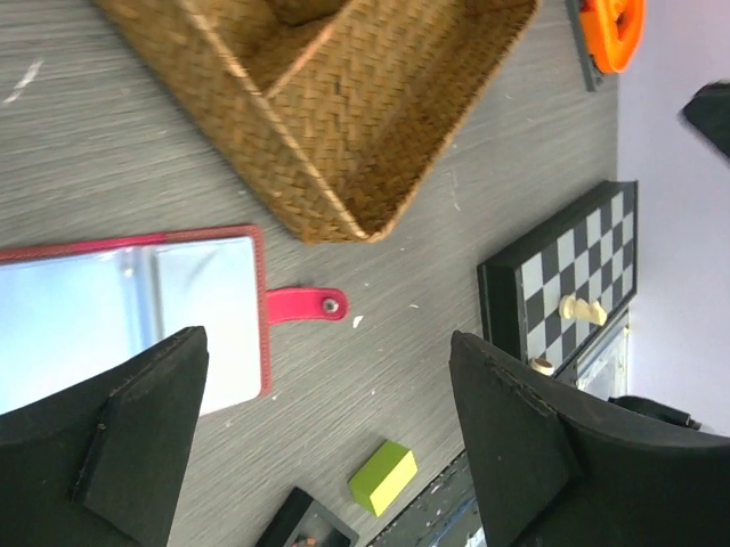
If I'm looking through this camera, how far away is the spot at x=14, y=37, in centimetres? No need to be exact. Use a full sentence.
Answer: The camera sees the spot at x=14, y=37 at a depth of 19 cm.
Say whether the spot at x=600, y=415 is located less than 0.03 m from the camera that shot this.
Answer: no
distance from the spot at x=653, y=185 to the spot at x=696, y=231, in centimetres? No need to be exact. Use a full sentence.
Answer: The direct distance between the spot at x=653, y=185 and the spot at x=696, y=231 works out to 8 cm.
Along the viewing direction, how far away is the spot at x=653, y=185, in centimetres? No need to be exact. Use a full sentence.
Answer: The camera is separated from the spot at x=653, y=185 by 69 cm.
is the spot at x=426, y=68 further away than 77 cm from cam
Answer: no
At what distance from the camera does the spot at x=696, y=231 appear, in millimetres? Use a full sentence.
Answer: The estimated depth of the spot at x=696, y=231 from the camera is 684 mm.
